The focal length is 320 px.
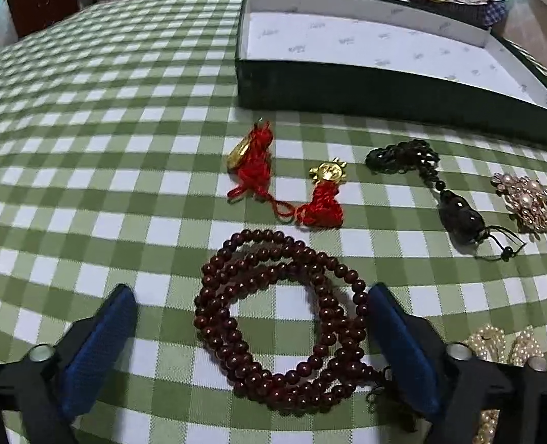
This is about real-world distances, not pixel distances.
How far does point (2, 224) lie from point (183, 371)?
13.1 cm

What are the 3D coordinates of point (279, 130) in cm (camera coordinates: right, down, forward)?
(0.4, -5.3, 17.7)

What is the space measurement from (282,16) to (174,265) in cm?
29.5

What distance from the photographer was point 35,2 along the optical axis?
1.09m

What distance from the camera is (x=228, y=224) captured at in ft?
0.45

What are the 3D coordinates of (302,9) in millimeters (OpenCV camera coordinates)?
(37, -238, 296)

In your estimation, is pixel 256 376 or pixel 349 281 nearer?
pixel 256 376

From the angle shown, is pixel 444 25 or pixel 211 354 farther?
pixel 444 25

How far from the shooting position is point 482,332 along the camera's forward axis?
111 mm

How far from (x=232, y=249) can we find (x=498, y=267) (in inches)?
5.26

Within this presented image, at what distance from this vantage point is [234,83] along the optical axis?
8.08 inches

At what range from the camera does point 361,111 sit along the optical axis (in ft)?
0.62

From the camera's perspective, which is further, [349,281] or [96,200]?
[96,200]

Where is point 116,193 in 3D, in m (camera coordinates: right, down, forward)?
(-0.079, -0.014, 0.145)

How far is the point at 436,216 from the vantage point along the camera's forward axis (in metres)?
0.15

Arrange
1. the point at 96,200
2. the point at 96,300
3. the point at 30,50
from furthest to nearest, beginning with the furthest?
1. the point at 30,50
2. the point at 96,200
3. the point at 96,300

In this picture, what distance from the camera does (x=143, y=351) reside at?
103mm

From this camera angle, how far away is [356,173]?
161 millimetres

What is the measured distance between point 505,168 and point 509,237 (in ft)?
0.21

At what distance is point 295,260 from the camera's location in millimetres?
124

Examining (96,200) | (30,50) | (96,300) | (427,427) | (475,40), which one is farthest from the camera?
(475,40)

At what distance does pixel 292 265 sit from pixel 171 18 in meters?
0.32

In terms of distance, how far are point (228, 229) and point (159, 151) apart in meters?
0.07
